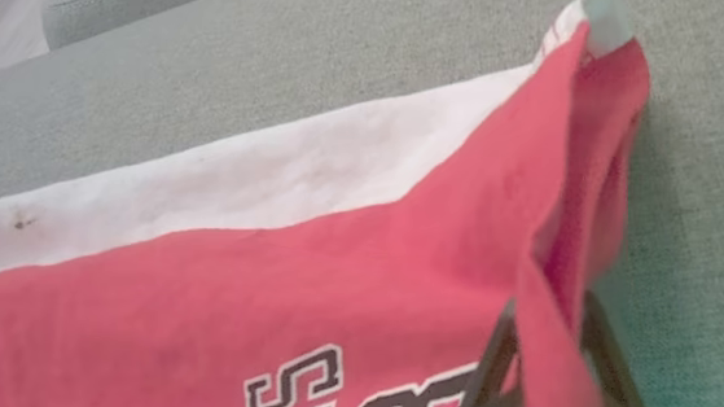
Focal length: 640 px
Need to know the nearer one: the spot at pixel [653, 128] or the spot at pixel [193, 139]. The spot at pixel [653, 128].
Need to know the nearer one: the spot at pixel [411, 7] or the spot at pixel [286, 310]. The spot at pixel [286, 310].
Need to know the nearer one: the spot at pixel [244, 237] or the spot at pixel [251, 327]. The spot at pixel [251, 327].
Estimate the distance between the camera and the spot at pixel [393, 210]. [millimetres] 147 mm.
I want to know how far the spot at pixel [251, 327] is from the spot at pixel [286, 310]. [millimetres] 9 mm.
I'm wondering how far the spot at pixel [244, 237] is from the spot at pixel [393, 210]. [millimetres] 38 mm.
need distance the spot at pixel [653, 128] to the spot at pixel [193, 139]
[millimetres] 163 mm.
